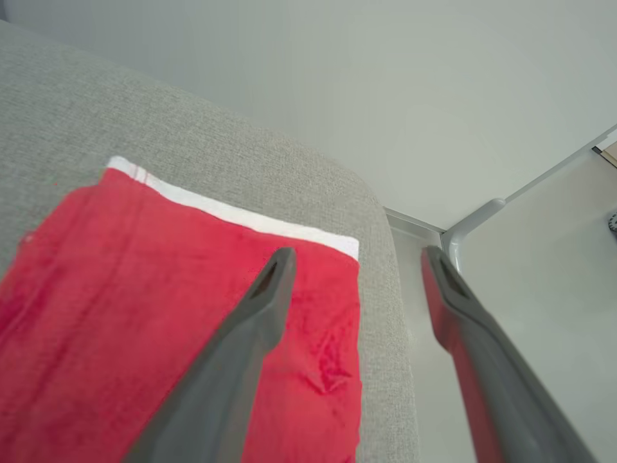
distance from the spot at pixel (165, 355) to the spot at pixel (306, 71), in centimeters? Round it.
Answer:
48
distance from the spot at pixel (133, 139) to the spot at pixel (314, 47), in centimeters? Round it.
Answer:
35
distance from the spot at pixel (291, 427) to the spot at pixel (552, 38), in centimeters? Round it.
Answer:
61
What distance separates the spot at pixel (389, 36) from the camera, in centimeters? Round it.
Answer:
45
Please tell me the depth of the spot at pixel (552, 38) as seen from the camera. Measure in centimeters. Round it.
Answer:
43
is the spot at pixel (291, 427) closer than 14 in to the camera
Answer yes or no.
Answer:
yes
